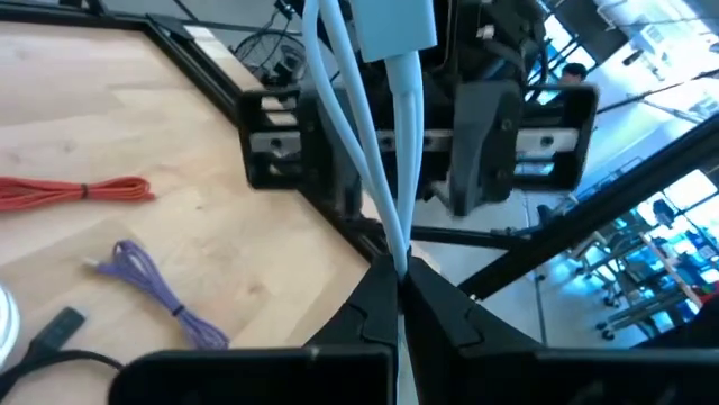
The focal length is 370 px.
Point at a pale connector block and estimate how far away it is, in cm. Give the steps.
Position in the image: (392, 26)
Opposite edges: (356, 31), (434, 17)
Size in the image = √((434 − 356)² + (31 − 17)²) = 79 px
Real size ≈ 1.7 cm
Depth = focal length × real size / size in the image = 370 × 1.7 / 79 = 8.0 cm
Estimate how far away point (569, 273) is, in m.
4.794
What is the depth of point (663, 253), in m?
4.193
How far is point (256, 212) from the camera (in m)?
0.552
